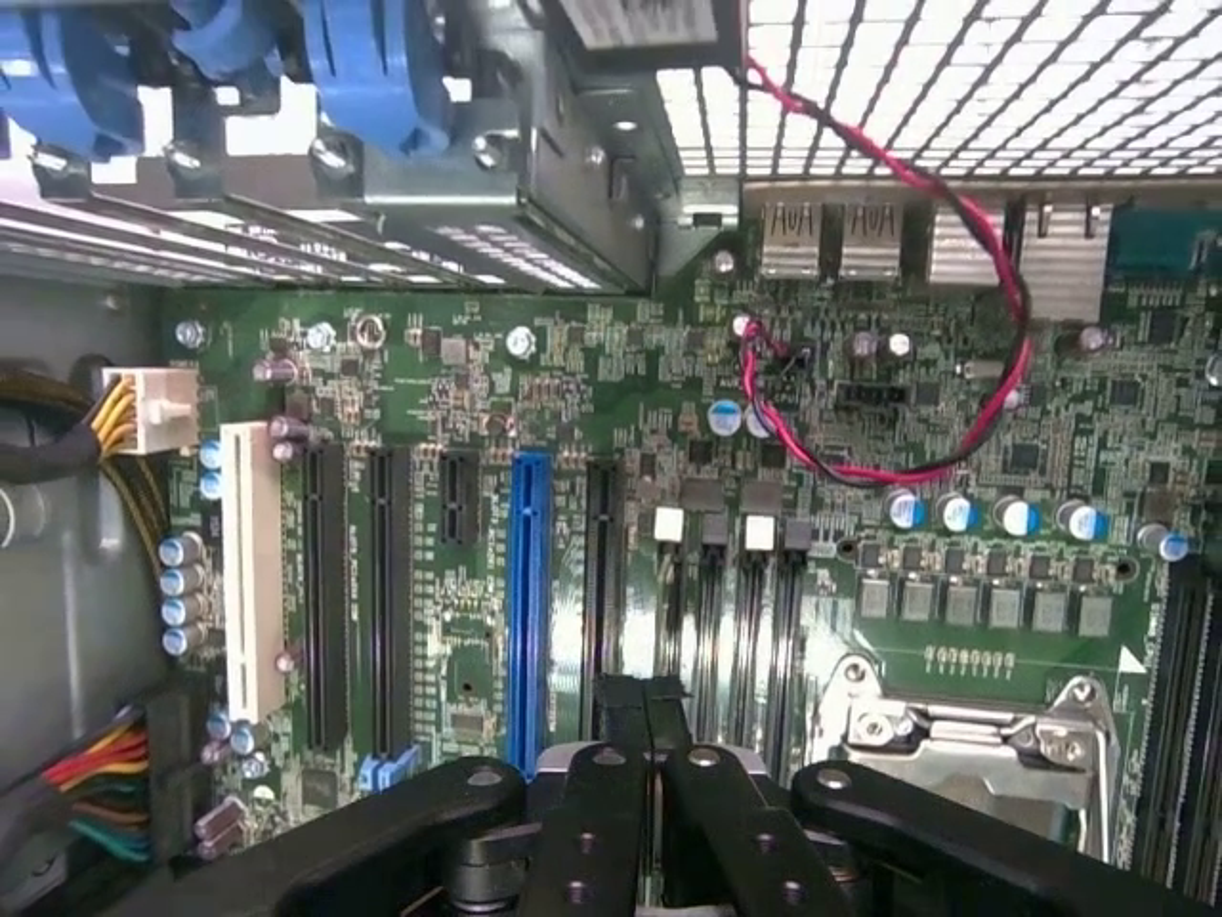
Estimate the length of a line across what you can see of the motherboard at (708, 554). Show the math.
Actual size ~ 26.6 cm
Edge pixels: (205, 541), (1182, 567)
Apparent size = sqrt((1182 - 205)**2 + (567 - 541)**2) = 977 px
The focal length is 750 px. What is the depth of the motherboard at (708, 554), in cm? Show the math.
Distance from the camera = focal length * actual size / apparent size = 750 * 26.6 / 977 = 20.4 cm
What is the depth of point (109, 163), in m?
0.10
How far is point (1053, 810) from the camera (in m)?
0.19
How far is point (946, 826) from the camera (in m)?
0.08
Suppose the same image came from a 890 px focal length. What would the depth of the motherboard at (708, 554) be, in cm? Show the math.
Distance from the camera = focal length * actual size / apparent size = 890 * 26.6 / 977 = 24.2 cm
